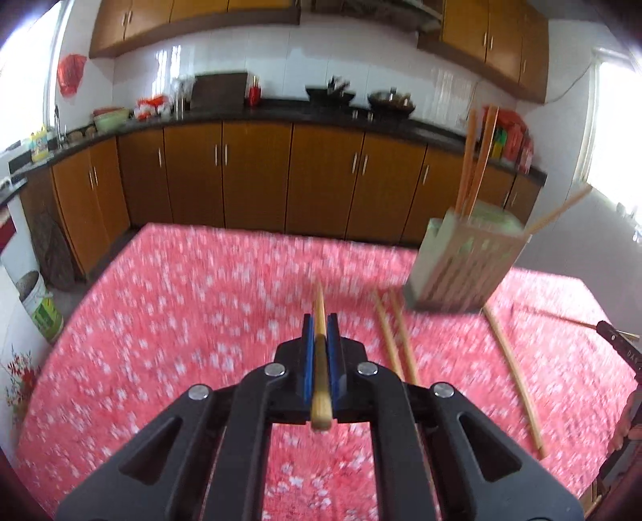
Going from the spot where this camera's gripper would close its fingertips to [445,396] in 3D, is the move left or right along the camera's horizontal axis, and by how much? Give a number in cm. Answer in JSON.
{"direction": "right", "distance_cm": 3.9}

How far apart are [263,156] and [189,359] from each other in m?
1.239

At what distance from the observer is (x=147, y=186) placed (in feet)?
4.118

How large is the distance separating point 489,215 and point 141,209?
6.032ft

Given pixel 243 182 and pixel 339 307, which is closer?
pixel 339 307

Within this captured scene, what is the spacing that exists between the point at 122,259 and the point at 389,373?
41.5cm

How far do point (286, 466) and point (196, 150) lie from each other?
146.0cm

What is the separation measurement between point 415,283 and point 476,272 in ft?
0.276

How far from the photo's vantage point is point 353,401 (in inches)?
2.70

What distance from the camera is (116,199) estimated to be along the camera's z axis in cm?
118.1

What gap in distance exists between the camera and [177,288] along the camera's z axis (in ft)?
0.926

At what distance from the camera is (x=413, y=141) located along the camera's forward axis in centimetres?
121.1

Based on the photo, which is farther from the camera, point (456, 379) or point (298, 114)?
point (298, 114)

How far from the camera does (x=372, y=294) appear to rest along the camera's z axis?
32.9 centimetres

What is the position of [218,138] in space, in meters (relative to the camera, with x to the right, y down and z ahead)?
(-0.553, -0.674, 1.144)

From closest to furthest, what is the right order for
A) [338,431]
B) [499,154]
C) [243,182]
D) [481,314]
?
[338,431]
[481,314]
[243,182]
[499,154]

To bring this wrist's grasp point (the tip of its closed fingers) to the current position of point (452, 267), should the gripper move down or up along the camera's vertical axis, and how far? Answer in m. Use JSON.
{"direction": "up", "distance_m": 0.029}

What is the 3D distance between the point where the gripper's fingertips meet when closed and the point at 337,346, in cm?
3.9

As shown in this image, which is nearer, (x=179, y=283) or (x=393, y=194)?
(x=179, y=283)

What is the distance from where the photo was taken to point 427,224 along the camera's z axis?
154.7 cm

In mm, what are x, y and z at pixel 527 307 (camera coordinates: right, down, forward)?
(395, 88, 342)

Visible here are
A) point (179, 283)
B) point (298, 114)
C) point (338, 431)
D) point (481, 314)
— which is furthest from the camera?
point (298, 114)

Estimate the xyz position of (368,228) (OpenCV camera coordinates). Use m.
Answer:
(0.306, -0.216, 1.552)

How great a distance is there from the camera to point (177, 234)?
0.377m

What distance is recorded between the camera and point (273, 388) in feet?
0.234

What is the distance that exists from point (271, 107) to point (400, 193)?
103.1 centimetres

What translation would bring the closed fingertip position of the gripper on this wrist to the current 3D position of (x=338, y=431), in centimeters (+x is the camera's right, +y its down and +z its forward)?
(1.6, 11.4, 4.7)
